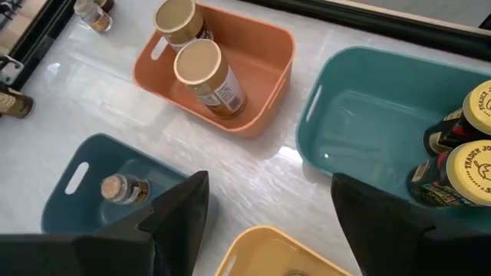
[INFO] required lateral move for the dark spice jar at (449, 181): right
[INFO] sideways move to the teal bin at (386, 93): right: 6 inches
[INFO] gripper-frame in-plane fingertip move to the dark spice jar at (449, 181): right: 6 inches and down: 2 inches
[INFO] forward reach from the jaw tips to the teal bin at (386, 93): 9 inches
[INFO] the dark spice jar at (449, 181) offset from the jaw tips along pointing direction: 3 inches
